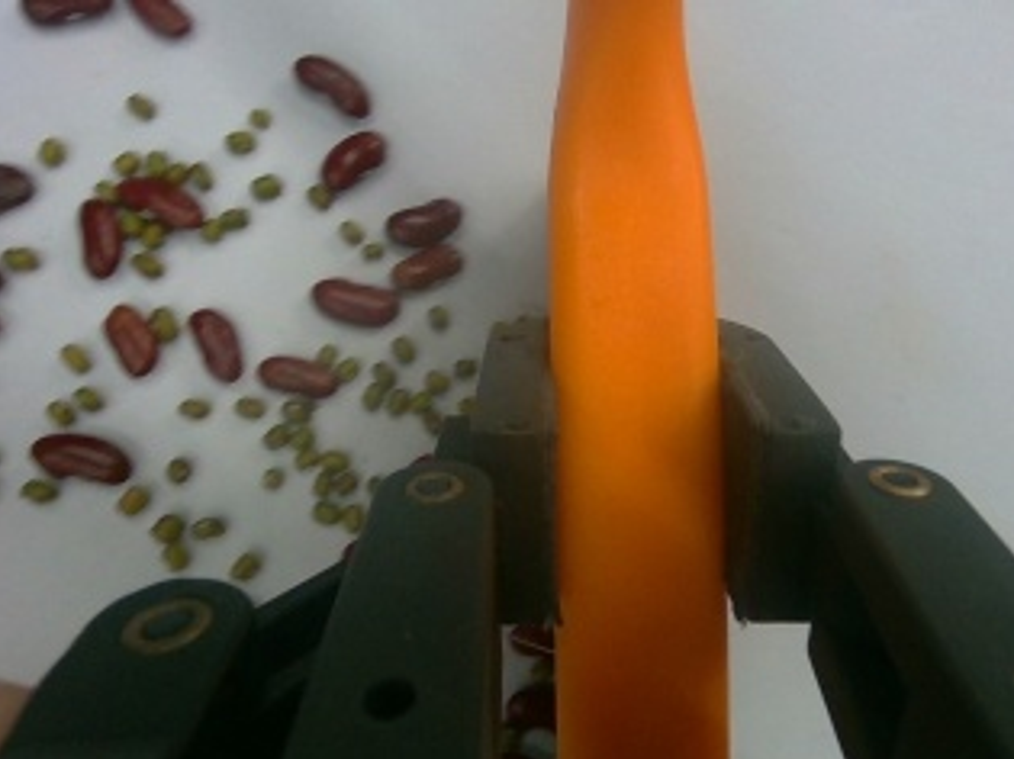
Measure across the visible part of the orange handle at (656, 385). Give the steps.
True size ≈ 1.8 cm
Edges: (558, 387), (716, 384)
Size in the image = √((716 − 558)² + (387 − 384)²) = 158 px
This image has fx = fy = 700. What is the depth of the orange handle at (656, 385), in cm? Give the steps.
Distance from the camera = focal length × true size / size in the image = 700 × 1.8 / 158 = 8.0 cm
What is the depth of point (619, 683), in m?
0.078
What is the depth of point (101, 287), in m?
0.132
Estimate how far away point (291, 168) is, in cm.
14.6
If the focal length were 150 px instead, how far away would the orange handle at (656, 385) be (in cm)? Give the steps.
Distance from the camera = focal length × true size / size in the image = 150 × 1.8 / 158 = 1.7 cm
